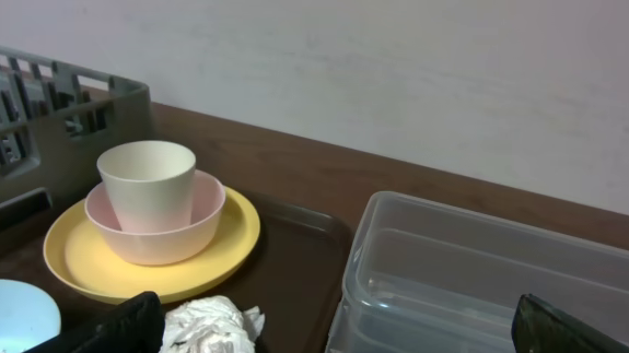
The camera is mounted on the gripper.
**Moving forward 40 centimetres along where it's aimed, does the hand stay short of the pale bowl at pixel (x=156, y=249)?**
no

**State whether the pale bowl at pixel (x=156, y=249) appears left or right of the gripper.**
Easy: left.

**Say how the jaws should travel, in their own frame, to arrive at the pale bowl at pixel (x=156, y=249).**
Move the gripper 14.8 centimetres left, 9.2 centimetres down and 17.6 centimetres forward.

